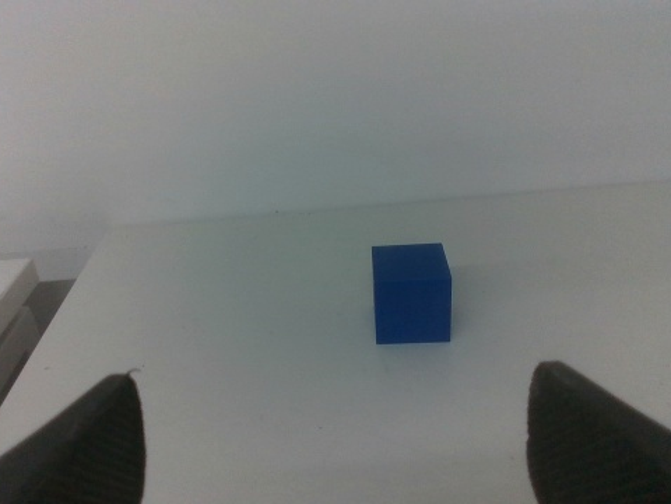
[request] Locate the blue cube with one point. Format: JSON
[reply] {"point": [410, 293]}
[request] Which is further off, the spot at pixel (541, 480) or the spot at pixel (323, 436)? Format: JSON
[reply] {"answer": "spot at pixel (323, 436)"}
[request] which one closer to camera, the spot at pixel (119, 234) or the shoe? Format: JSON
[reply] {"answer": null}
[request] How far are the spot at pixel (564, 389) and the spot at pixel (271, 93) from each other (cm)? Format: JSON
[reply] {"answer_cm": 51.8}
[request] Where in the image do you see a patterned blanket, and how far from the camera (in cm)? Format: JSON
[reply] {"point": null, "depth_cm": null}
